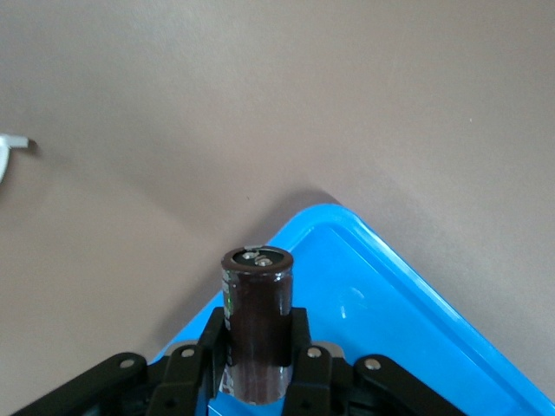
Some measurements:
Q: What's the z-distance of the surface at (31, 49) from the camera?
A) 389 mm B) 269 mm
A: B
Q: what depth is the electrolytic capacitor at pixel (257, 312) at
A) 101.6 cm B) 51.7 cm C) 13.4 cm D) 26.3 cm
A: C
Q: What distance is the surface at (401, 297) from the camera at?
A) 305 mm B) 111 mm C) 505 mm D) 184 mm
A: A
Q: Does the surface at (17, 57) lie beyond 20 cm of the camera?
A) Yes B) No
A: A
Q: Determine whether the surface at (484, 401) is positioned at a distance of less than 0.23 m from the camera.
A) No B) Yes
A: A
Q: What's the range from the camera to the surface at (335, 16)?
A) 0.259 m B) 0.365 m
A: A
